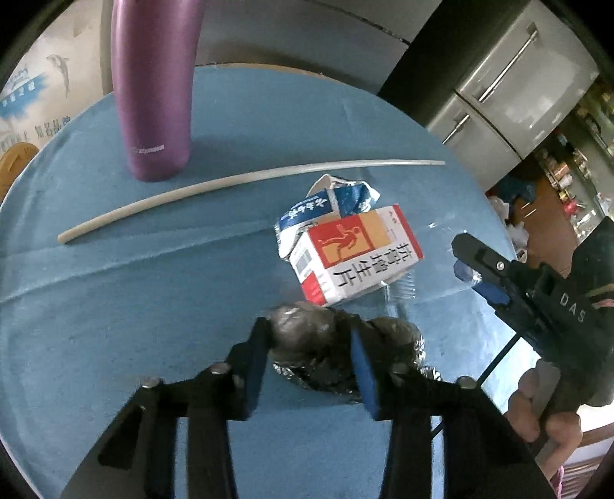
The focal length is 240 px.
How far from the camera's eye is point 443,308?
21.8 cm

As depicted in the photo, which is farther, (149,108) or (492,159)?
(492,159)

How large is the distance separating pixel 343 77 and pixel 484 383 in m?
0.67

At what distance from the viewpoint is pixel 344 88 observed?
38.8cm

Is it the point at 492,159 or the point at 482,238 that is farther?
the point at 492,159

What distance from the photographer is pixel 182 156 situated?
16.8 cm

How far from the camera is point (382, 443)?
5.47 inches

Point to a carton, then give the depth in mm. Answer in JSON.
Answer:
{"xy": [357, 253], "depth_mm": 140}

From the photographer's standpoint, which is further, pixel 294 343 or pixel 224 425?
pixel 294 343

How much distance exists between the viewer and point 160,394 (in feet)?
0.20

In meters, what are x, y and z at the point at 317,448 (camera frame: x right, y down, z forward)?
(0.007, 0.126, 0.125)

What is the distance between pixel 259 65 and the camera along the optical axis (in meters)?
0.33

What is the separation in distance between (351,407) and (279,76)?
1.591ft

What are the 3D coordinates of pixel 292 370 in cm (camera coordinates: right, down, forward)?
(-0.8, 5.8, 11.8)

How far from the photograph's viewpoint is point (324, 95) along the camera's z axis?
1.098 ft

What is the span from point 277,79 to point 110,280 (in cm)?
39.2

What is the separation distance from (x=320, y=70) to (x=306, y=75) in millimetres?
108

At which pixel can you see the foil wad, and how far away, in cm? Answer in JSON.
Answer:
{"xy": [338, 353], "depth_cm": 11.1}

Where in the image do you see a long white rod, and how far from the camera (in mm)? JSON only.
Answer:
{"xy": [231, 179], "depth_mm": 189}

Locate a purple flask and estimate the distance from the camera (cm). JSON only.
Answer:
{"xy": [155, 87], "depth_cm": 9.7}

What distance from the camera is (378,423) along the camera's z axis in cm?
14.5
